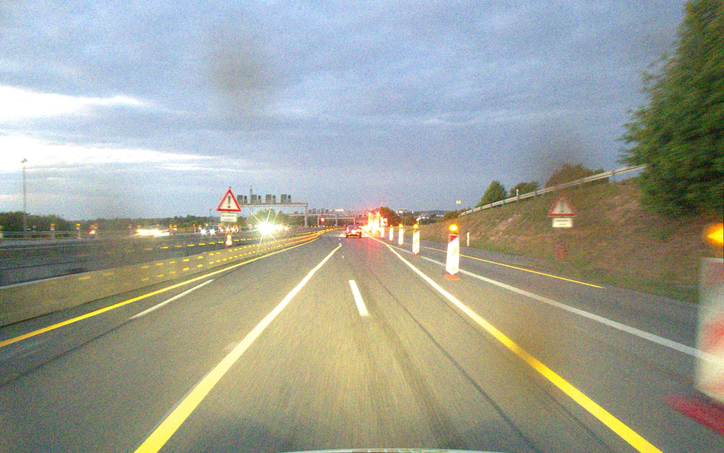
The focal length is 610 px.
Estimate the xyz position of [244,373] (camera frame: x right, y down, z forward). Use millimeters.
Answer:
(-1268, 1475, 6258)

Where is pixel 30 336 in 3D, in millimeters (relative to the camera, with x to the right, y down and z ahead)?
(-4483, 1431, 8085)

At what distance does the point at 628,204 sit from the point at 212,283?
23063mm

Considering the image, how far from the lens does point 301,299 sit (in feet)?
40.5

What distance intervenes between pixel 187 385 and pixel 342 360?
70.2 inches

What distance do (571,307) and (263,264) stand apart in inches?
536

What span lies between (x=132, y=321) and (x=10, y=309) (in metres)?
1.68

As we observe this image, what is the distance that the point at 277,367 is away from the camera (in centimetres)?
650

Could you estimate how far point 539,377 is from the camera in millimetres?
6233

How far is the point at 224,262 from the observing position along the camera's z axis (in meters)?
22.2

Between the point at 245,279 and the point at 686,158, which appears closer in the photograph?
the point at 245,279

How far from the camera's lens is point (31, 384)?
18.5ft

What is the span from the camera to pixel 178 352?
7.18 m

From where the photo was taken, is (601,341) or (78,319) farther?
(78,319)

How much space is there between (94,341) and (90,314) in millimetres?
2549

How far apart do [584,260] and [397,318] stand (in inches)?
730

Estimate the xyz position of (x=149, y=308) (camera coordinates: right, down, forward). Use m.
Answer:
(-3.85, 1.44, 10.76)

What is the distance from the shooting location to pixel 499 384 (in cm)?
591

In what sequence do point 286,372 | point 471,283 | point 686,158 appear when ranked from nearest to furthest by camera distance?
point 286,372
point 471,283
point 686,158

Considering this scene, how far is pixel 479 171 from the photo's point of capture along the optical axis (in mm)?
17926

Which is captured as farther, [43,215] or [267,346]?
[43,215]

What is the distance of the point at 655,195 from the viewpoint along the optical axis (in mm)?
23888

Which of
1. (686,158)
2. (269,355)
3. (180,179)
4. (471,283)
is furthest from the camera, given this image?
(180,179)
